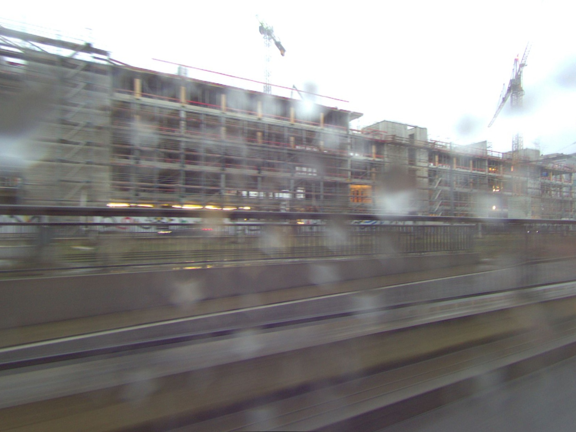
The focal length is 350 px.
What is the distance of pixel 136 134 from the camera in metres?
42.0

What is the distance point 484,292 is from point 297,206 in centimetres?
5883

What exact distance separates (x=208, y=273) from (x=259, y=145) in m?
43.4

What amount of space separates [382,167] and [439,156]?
905 inches

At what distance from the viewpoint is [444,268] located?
157 inches

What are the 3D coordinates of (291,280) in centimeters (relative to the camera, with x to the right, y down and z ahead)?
(8, 164, 941)

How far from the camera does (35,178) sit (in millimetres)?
36922

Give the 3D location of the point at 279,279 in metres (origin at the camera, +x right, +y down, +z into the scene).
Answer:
(-0.23, 1.60, 9.22)

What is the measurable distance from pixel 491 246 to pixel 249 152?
5065 cm

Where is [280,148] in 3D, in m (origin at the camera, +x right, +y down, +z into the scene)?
(-1.08, -9.40, 51.73)

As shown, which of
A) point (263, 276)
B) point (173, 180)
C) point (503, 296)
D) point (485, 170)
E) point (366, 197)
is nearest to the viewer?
point (503, 296)

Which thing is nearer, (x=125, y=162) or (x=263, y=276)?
(x=263, y=276)

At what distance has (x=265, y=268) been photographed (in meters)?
9.06

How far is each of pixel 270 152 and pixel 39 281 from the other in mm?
48662

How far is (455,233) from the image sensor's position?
4.11 metres

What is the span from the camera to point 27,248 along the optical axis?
24.2ft

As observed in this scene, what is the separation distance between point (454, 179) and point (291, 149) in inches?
1792

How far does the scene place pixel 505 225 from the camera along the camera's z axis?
185 inches

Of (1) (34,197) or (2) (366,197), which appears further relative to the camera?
(2) (366,197)

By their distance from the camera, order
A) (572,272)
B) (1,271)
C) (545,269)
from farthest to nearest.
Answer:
(1,271) → (572,272) → (545,269)

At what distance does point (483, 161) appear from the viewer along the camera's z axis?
7774cm

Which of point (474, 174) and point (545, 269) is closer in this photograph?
point (545, 269)

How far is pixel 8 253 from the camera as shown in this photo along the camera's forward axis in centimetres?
821
